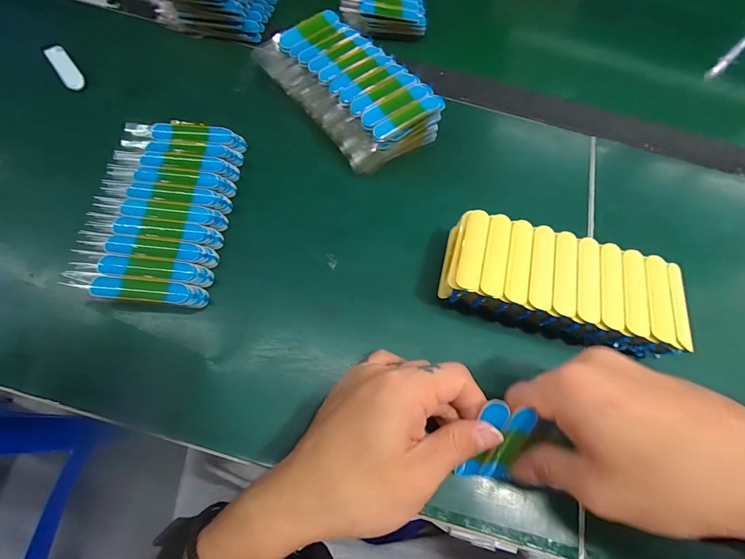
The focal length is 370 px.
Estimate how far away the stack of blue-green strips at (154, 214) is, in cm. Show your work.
Opposite edges: (176, 120), (131, 301)
Physical size: about 14.2 cm
Size in pixels = sqrt((176 - 131)^2 + (301 - 120)^2) = 187 px
Depth = focal length * physical size / size in pixels = 370 * 14.2 / 187 = 28.1 cm
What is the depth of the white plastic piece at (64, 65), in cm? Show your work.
Opposite edges: (51, 46), (80, 90)
Physical size: about 4.8 cm
Size in pixels = sqrt((80 - 51)^2 + (90 - 46)^2) = 53 px
Depth = focal length * physical size / size in pixels = 370 * 4.8 / 53 = 33.5 cm
